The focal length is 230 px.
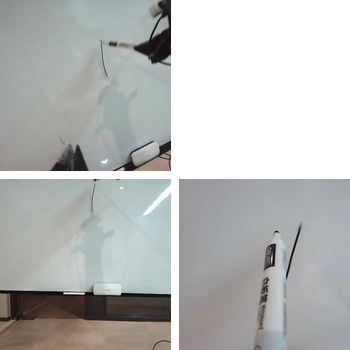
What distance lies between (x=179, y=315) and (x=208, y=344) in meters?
0.061

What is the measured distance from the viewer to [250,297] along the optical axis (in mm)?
278

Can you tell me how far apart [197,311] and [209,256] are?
0.295ft

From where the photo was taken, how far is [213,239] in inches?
10.97

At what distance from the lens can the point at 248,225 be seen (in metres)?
0.250

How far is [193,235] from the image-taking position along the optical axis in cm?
29.3

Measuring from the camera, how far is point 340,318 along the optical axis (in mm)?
228

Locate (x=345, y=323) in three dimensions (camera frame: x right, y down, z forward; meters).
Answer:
(0.083, 0.061, 0.227)

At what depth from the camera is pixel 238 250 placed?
0.266 metres

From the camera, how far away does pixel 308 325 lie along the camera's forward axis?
24.9cm

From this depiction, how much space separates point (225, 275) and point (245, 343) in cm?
9.5

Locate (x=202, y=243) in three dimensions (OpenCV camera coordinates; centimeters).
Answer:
(-7.4, -2.5, 28.9)

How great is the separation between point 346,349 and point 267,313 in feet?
0.545

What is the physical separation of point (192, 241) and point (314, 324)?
179 mm

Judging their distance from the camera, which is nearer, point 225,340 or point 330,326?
point 330,326

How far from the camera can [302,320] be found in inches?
9.88

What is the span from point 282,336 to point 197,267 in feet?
0.743

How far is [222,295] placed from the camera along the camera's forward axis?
30.0 centimetres

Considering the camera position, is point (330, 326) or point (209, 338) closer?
point (330, 326)

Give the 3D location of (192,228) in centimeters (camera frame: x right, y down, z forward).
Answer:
(-8.6, -4.3, 29.0)
